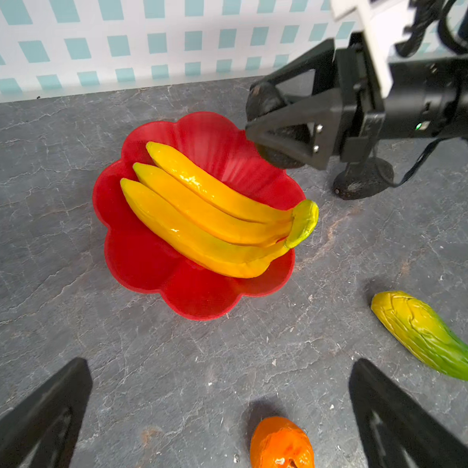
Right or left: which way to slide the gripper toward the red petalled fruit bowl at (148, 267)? Left.
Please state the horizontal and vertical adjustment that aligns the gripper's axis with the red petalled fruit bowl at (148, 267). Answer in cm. Left by 7.6 cm, down by 8.5 cm.
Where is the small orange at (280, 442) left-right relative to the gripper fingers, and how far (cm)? Right by 6.0 cm.
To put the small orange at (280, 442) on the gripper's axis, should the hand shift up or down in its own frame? Down.
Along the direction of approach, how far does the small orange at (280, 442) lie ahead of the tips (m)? ~0.071 m.
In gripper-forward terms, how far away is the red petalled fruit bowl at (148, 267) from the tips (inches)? ~7.3 in.
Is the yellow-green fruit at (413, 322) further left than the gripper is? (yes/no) No.
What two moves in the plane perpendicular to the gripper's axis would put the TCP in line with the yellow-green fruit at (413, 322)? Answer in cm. Right by 22.5 cm, down by 13.7 cm.
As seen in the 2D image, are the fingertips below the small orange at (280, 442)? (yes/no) No.
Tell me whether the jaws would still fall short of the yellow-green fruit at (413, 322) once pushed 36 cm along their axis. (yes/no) No.
